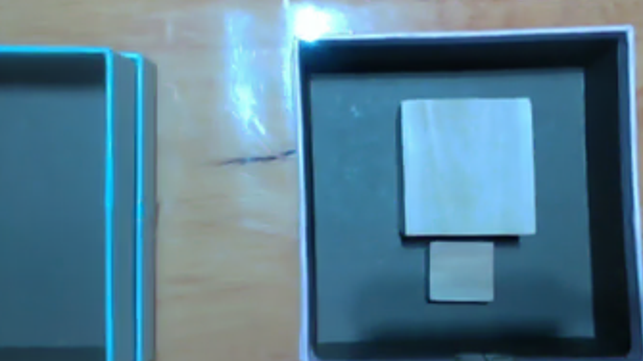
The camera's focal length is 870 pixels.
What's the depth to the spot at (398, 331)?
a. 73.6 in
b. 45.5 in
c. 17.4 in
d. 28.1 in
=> c.
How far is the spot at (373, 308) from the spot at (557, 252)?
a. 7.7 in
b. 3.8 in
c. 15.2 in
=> b.
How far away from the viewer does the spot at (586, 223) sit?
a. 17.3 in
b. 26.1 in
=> a.
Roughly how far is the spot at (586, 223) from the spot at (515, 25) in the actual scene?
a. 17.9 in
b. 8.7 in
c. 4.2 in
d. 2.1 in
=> c.
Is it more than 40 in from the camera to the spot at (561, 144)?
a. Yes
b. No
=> b.
